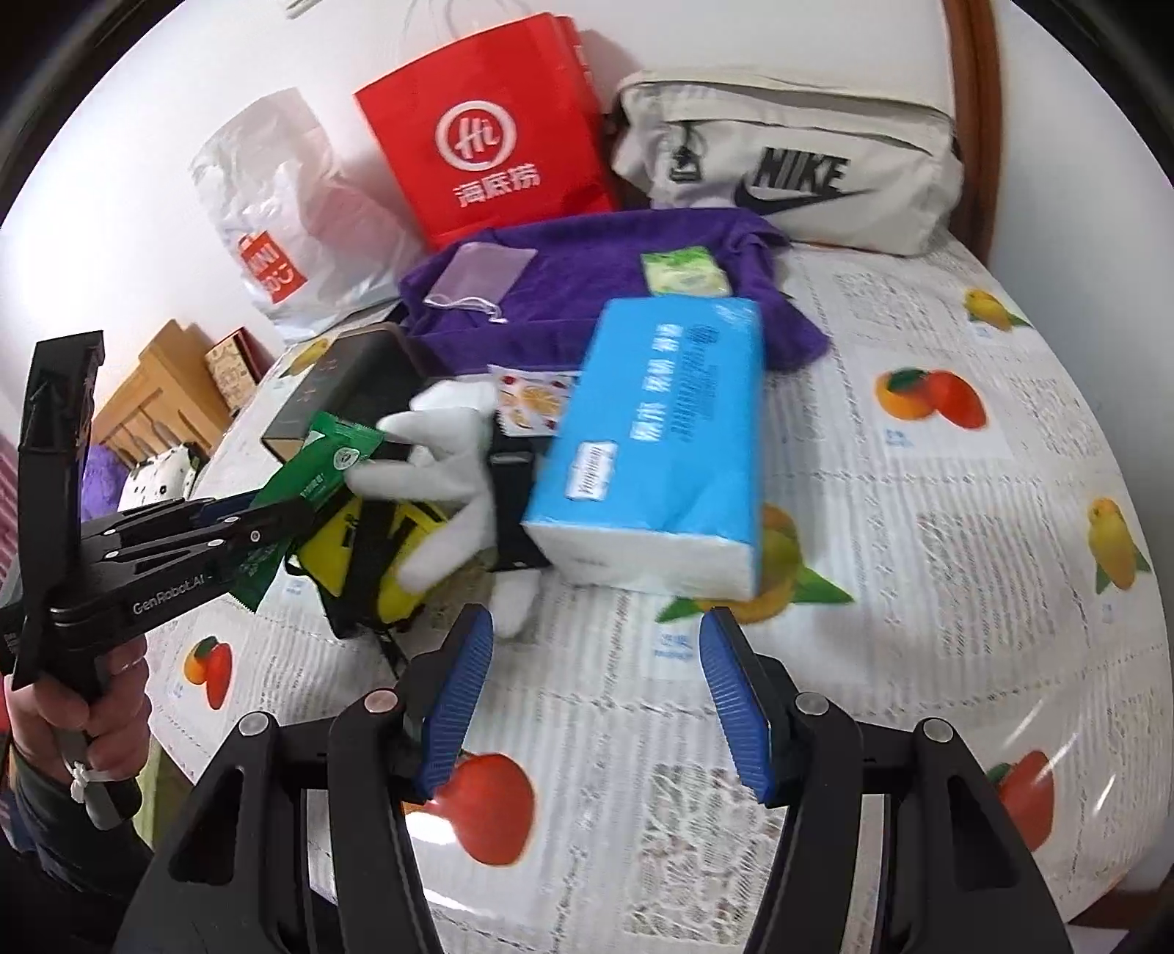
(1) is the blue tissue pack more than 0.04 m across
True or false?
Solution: True.
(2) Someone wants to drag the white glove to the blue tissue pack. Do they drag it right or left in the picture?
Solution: right
